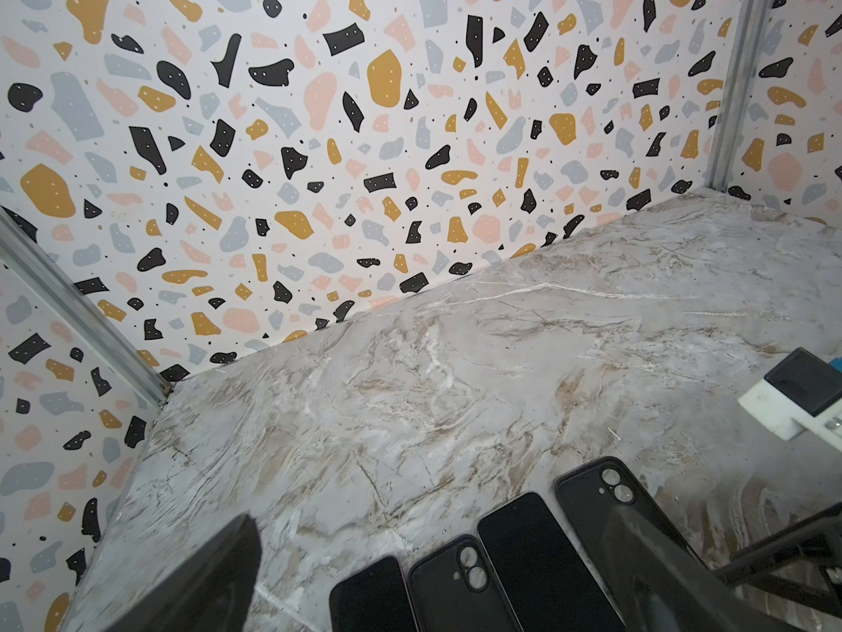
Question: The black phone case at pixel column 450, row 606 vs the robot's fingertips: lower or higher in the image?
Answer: lower

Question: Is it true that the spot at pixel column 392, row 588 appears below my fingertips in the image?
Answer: yes

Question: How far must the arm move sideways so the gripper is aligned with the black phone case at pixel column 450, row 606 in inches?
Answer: right: 0.7

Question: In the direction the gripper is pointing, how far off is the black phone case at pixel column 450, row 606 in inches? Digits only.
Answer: 4.3

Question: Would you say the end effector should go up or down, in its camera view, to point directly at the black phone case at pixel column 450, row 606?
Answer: down

